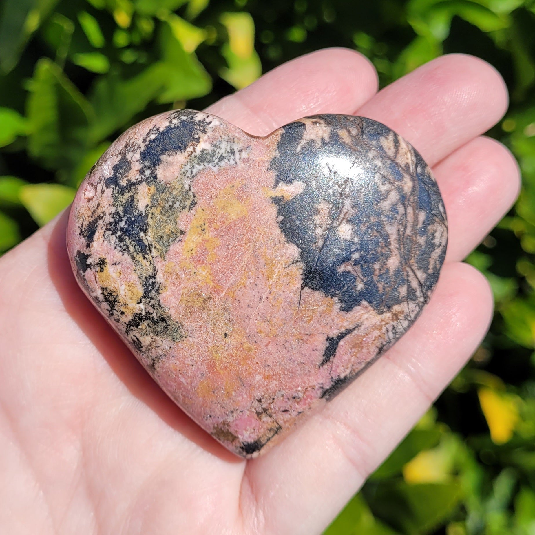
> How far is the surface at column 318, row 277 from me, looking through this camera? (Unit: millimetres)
The depth is 235 mm.
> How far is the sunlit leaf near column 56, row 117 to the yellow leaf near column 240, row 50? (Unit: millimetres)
Straight line: 67 mm.
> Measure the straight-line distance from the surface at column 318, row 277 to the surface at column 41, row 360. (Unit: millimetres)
~88 mm
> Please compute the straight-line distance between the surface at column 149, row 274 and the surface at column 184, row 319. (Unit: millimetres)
~17 mm
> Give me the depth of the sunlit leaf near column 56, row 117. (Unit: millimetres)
Roughly 255 mm.
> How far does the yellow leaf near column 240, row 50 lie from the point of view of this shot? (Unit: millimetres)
The camera is 277 mm from the yellow leaf near column 240, row 50.
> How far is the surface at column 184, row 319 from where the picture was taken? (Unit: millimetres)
It's about 235 mm away.
